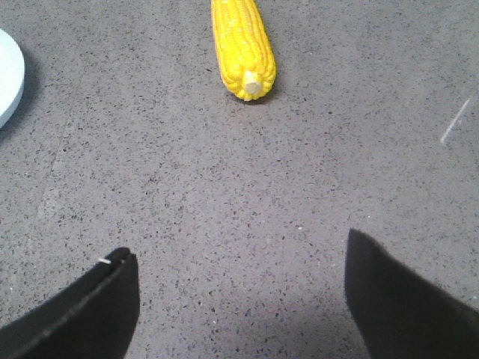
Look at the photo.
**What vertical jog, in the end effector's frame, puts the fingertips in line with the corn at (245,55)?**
52mm up.

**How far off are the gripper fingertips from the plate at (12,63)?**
About 345mm.

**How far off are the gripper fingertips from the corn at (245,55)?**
About 239mm.

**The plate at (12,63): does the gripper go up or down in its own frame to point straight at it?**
Up.

